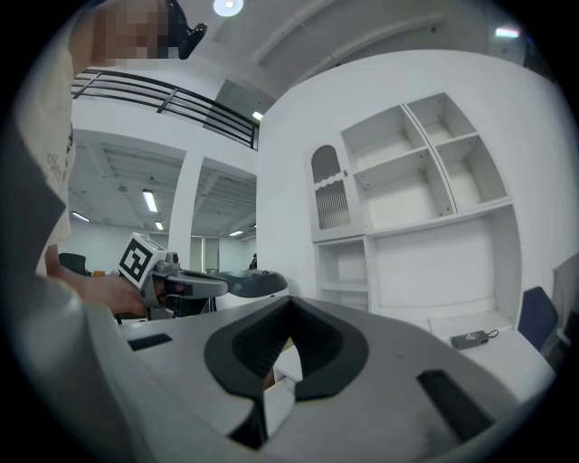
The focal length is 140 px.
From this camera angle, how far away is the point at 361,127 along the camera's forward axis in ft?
2.13

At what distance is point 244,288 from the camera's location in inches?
30.10

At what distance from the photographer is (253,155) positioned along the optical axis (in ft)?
6.38

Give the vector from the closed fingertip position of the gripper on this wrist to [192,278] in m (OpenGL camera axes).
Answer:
(-0.165, -0.036, -0.093)

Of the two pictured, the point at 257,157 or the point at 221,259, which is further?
the point at 221,259

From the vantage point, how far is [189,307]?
0.22 metres

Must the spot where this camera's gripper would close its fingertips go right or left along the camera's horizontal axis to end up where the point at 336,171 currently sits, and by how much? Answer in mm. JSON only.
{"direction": "right", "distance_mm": 260}

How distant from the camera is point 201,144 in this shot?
135.6cm

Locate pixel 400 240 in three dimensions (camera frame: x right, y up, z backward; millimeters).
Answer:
(626, -70, -656)

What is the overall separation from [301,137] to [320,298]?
4.881 feet

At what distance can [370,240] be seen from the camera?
64.0 cm

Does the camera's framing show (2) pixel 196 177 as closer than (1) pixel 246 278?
No

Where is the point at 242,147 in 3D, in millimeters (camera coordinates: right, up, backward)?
(-719, 1204, -1815)

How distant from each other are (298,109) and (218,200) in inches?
99.90

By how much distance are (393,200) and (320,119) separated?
1.05m

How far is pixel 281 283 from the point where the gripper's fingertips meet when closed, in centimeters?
91.6

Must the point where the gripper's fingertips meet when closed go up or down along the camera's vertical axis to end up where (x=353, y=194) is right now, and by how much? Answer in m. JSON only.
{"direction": "up", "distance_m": 0.217}

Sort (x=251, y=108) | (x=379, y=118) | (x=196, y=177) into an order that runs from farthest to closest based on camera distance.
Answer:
(x=251, y=108) > (x=196, y=177) > (x=379, y=118)

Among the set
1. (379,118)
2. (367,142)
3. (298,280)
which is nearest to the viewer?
(379,118)

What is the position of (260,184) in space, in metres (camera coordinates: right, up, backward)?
(-0.422, 0.606, -1.803)

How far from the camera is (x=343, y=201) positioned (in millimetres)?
669

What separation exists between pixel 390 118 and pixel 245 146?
6.303ft

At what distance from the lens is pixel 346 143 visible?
75.4 cm

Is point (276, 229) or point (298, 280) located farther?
point (276, 229)

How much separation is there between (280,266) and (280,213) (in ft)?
1.76

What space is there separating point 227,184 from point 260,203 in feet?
3.75

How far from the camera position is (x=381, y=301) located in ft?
2.22
